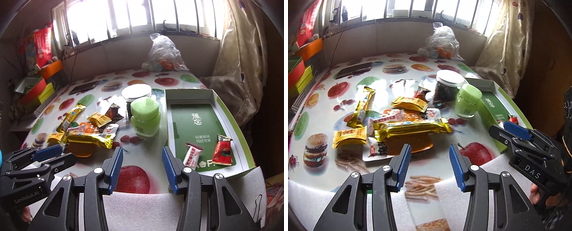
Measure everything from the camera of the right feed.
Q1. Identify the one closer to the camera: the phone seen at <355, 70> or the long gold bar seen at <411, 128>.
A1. the long gold bar

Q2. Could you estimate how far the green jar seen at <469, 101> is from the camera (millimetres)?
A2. 214 millimetres

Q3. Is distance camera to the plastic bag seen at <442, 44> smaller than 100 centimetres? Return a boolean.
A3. true

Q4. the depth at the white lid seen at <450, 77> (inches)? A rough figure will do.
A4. 10 inches

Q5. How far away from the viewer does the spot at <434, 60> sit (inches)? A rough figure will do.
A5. 19 inches

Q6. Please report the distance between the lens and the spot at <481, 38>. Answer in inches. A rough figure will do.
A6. 23 inches

